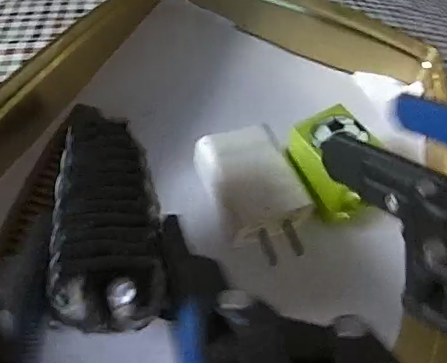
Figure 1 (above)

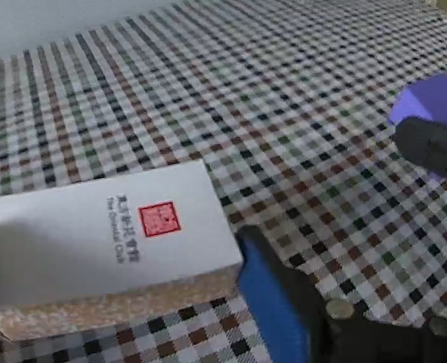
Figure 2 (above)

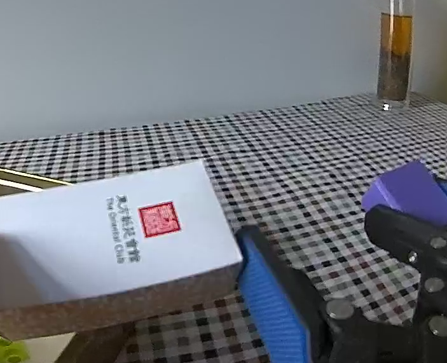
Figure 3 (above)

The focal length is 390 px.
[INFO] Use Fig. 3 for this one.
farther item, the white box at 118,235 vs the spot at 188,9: spot at 188,9
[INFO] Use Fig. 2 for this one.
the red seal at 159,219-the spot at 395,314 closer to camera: red seal at 159,219
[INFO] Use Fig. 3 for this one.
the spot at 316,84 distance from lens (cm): 55
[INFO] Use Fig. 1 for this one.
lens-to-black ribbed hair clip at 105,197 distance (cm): 9
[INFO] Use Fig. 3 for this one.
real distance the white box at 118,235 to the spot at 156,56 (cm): 38
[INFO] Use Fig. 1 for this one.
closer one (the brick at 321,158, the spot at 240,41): brick at 321,158
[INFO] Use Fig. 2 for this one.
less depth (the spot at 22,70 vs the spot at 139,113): spot at 139,113
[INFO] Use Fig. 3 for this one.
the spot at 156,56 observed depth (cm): 45
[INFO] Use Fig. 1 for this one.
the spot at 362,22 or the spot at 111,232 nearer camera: spot at 111,232
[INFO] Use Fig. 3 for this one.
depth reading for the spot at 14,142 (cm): 42
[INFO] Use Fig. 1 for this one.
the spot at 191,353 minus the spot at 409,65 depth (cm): -15
